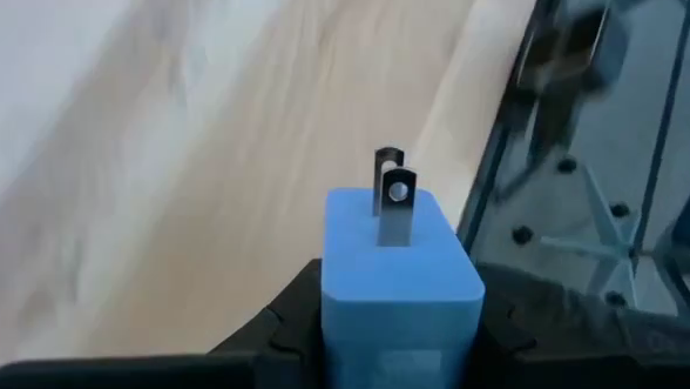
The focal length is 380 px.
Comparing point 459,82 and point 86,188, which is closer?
point 86,188

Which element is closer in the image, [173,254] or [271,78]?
[173,254]

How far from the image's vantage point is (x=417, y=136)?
0.713 feet

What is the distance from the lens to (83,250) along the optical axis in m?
0.138

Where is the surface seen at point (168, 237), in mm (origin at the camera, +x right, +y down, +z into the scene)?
(-72, 18, 152)

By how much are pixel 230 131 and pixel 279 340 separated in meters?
0.125

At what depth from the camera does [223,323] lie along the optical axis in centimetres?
16.0

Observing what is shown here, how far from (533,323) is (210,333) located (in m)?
0.132

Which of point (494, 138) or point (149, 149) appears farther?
point (494, 138)

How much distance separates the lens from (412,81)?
0.219 m

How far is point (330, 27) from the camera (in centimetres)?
19.6

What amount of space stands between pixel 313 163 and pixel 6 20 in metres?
0.126

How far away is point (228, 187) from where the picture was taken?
0.166 m

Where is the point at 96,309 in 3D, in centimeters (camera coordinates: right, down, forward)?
(-9.3, 4.3, 13.9)

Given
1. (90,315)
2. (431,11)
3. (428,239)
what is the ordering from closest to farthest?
(428,239) → (90,315) → (431,11)

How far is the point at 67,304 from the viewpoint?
0.442 ft

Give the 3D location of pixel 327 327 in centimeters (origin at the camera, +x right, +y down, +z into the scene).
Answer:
(-0.3, 2.3, 6.6)

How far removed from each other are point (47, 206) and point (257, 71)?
100mm

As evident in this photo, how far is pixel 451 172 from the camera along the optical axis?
0.746 ft

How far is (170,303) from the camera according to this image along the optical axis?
0.151 m

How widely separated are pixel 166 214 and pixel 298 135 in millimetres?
69

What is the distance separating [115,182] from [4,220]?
0.119 feet

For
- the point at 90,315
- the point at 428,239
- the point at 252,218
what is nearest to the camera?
the point at 428,239
